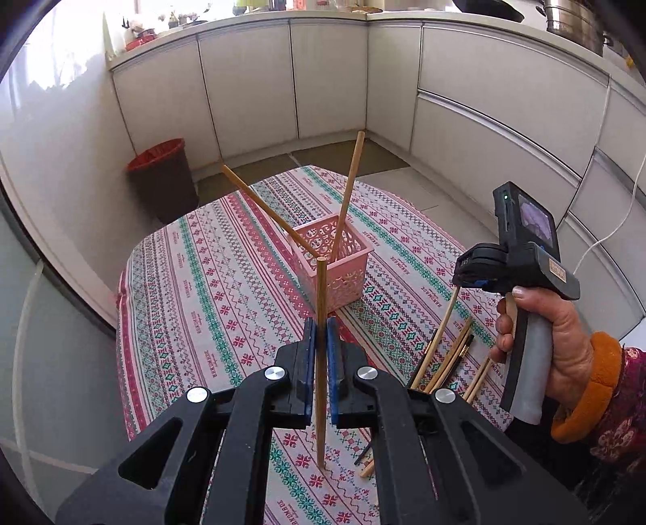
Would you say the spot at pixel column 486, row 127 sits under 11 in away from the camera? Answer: no
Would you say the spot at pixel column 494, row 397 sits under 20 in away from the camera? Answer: yes
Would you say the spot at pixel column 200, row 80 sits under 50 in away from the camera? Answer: yes
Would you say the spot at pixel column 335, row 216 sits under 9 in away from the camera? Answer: no
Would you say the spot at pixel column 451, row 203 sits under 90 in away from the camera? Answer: yes
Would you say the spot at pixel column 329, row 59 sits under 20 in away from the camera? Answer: no
